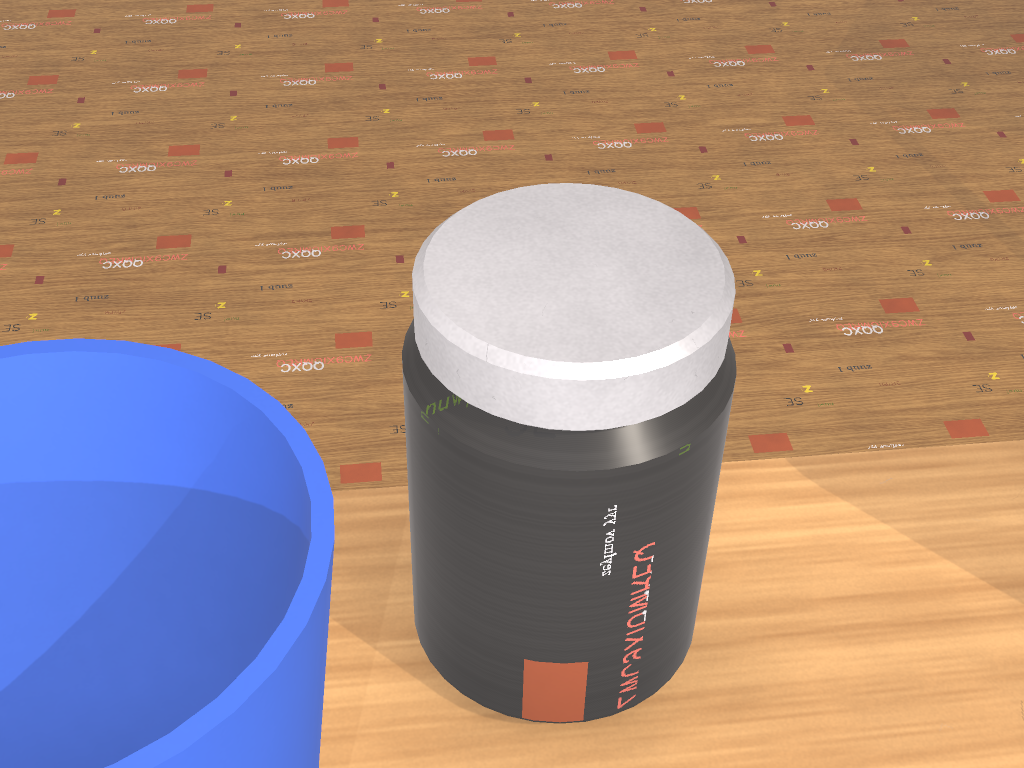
**Next: the jar at (x=564, y=445) or point (x=161, y=239), which is closer to the camera?**
the jar at (x=564, y=445)

**Distance between point (x=329, y=147) and the jar at (x=564, y=445) please**
~1736mm

**Estimate the distance that separates point (x=235, y=755) and point (x=459, y=413).**
~85mm

**For my depth test, please say which of point (x=459, y=413) and point (x=75, y=1) is the farther object.**
point (x=75, y=1)

